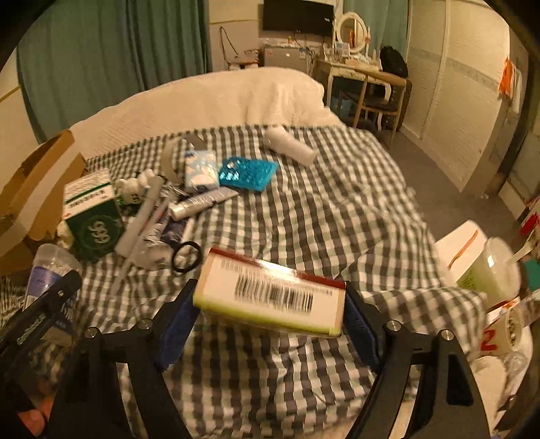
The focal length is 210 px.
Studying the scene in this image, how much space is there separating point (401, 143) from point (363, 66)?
905 mm

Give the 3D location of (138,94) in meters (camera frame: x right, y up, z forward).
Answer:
(-0.472, 0.476, 0.524)

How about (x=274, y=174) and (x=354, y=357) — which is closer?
(x=354, y=357)

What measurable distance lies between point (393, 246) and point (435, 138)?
2221mm

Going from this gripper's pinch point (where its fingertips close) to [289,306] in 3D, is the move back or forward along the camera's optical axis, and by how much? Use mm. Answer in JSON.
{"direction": "back", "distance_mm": 45}

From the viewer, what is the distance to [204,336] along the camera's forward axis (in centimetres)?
17.4

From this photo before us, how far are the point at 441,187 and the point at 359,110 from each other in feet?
3.238

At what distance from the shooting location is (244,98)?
18.34 inches

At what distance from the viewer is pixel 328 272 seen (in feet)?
0.669

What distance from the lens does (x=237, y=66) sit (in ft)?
4.634

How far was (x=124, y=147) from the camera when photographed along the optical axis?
0.375m

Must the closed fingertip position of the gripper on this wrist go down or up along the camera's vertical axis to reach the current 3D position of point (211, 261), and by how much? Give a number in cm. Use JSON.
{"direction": "up", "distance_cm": 2.1}

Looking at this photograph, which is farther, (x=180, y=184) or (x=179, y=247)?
(x=180, y=184)

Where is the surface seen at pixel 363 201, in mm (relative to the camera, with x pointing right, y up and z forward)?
(119, 32, 243)

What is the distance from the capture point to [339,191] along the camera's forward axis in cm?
27.6

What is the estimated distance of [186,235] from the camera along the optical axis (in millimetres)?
246

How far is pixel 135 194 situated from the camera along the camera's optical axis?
10.11 inches

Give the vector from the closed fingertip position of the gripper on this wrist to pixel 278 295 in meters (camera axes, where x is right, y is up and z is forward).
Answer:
(0.003, 0.007, -0.043)

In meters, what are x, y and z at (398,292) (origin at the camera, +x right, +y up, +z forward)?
(0.114, -0.059, 0.154)

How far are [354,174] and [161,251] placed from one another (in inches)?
11.00

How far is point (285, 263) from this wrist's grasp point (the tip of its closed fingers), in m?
0.094

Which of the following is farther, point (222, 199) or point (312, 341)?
point (222, 199)

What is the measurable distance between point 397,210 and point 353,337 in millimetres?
225

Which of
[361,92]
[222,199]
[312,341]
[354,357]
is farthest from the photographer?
[361,92]

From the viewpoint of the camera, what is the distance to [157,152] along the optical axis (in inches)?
14.31

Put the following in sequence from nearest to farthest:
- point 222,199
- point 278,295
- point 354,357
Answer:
1. point 278,295
2. point 354,357
3. point 222,199

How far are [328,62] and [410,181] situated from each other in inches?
52.21
